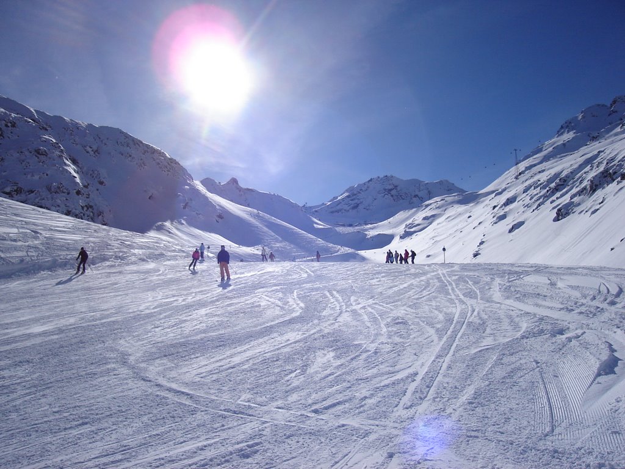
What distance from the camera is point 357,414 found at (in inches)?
141

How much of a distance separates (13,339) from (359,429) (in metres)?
7.09

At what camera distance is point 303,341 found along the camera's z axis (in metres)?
6.16

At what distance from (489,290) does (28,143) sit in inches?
2763

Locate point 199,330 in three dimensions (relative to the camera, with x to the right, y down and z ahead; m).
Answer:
(-2.40, 2.05, 7.05)

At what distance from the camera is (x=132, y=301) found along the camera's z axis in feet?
34.3

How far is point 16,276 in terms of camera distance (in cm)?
1535

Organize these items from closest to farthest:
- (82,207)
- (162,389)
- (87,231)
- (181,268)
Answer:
(162,389) → (181,268) → (87,231) → (82,207)

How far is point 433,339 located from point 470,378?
5.53 ft

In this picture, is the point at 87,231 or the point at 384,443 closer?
the point at 384,443

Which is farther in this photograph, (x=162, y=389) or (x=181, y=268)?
(x=181, y=268)

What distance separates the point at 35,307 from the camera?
941 cm

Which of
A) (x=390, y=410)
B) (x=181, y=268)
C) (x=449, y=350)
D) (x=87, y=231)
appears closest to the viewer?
(x=390, y=410)

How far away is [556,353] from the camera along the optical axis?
5059 mm

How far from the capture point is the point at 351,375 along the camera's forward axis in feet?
15.0

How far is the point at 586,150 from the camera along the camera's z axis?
5978cm

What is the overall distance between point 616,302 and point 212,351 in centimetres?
911

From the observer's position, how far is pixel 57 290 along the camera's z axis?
12.5 meters

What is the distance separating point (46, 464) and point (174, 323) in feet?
15.9

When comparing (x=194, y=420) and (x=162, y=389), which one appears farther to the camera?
(x=162, y=389)

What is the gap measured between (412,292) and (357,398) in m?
7.86

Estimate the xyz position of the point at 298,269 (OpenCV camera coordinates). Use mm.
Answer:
(-936, 2251, 21578)

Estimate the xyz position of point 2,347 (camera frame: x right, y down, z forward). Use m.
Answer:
(-5.61, 2.05, 5.99)
